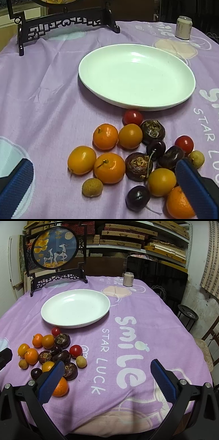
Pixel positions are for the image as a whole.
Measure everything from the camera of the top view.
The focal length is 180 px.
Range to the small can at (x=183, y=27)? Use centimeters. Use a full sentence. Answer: The camera is separated from the small can at (x=183, y=27) by 59.2 cm.
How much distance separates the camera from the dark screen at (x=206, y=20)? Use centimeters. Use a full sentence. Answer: The dark screen at (x=206, y=20) sits 114.4 cm from the camera.
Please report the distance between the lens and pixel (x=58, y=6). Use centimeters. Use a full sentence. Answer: Pixel (x=58, y=6) sits 52.9 cm from the camera.
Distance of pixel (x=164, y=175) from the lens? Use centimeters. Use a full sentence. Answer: The camera sees pixel (x=164, y=175) at a depth of 19.5 cm.
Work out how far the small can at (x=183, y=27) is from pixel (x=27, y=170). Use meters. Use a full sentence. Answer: Taking depth into account, the small can at (x=183, y=27) and pixel (x=27, y=170) are 0.704 m apart.
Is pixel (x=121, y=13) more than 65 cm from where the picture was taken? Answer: Yes.
